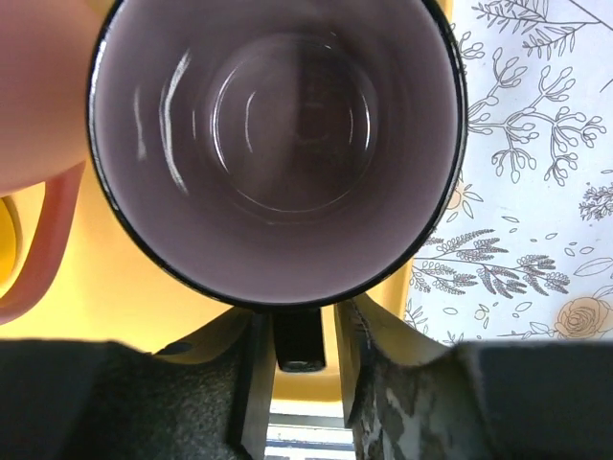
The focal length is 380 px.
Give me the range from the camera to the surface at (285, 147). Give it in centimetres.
~12.7 centimetres
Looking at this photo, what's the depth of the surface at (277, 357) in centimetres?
~11.8 centimetres
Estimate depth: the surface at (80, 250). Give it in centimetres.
~18.4 centimetres
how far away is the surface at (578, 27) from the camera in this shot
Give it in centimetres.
~16.0 centimetres
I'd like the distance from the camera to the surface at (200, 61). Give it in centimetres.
~10.2 centimetres
